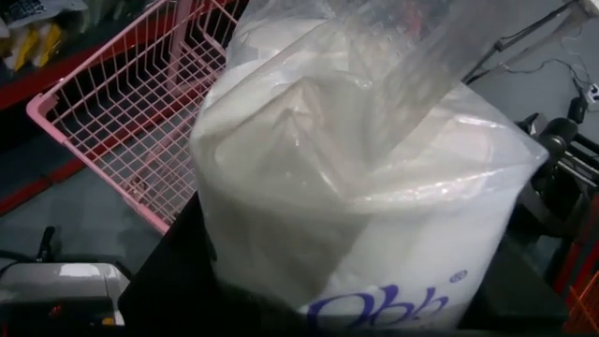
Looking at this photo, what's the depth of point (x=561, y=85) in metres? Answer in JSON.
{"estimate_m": 1.96}
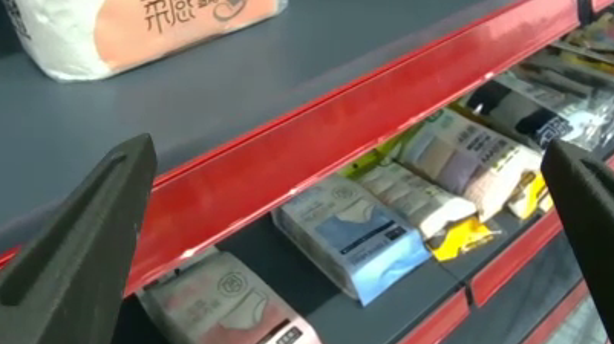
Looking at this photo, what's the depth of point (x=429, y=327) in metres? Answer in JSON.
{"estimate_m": 0.65}
